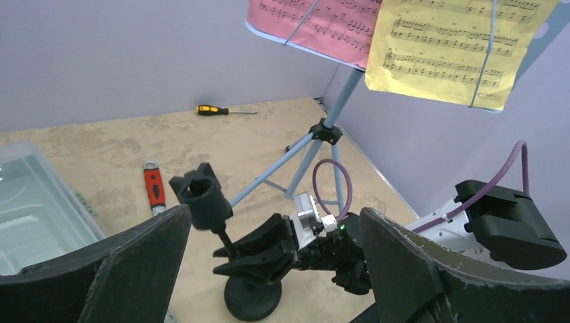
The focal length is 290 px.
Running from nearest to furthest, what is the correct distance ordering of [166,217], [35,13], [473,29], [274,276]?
[166,217] < [473,29] < [274,276] < [35,13]

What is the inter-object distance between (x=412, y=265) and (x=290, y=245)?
348 millimetres

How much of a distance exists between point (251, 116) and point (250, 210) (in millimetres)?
355

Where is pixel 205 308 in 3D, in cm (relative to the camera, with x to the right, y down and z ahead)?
(-15.6, 27.3, 54.1)

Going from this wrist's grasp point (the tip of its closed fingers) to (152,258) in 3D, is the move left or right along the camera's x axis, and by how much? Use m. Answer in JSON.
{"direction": "left", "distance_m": 0.042}

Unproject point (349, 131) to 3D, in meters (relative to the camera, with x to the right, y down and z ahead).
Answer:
(0.232, -0.120, 1.112)

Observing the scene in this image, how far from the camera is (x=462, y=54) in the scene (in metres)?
0.39

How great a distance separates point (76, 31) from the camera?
1.886 feet

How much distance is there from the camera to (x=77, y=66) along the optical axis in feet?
2.04

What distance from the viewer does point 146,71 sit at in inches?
28.11

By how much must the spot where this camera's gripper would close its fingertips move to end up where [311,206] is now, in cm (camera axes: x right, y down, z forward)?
(3.9, 3.6, 25.6)

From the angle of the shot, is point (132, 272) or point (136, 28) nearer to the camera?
point (132, 272)

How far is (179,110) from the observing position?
0.85m

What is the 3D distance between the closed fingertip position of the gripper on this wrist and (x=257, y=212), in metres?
0.58

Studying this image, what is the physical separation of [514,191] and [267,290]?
44.3 centimetres

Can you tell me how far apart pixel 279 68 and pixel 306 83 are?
161mm

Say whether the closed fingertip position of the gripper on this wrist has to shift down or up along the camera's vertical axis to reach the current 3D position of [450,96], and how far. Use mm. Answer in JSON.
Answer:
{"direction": "up", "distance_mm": 119}

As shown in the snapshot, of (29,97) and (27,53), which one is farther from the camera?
(29,97)

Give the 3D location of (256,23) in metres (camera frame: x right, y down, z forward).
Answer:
(-0.044, -0.188, 0.392)

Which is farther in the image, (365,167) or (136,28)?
(365,167)

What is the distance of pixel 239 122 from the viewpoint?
0.91 metres

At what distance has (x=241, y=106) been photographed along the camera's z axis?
3.159 feet

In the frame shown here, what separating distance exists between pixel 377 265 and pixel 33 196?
1.452 ft

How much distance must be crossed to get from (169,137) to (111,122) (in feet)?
0.48

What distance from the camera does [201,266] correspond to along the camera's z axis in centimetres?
59.0

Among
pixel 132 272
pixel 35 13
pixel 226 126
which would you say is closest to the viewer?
pixel 132 272

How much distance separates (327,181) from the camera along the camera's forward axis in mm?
868
